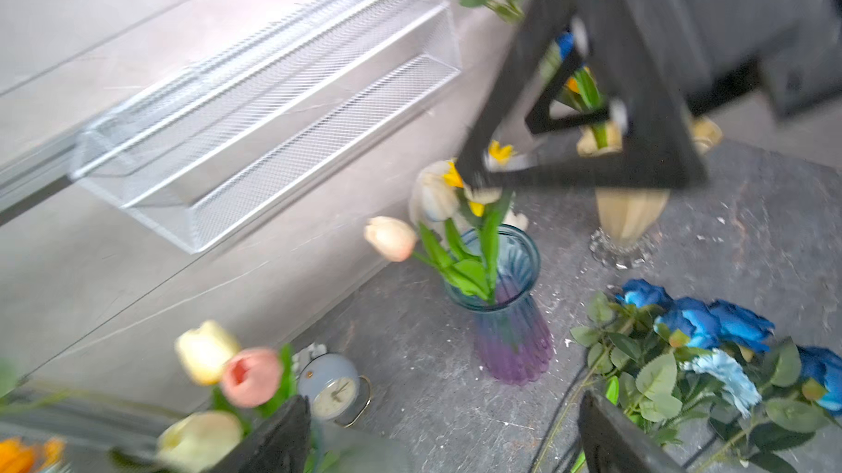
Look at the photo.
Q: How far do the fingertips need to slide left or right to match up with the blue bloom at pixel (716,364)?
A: 298mm right or so.
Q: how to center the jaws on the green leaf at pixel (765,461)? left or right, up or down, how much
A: Jog 316mm right and 232mm down.
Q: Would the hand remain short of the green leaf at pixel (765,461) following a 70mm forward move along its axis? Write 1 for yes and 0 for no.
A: 1
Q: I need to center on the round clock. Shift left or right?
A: Left, no doubt.
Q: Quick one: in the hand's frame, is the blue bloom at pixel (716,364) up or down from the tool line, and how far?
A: You'd move 180mm down.
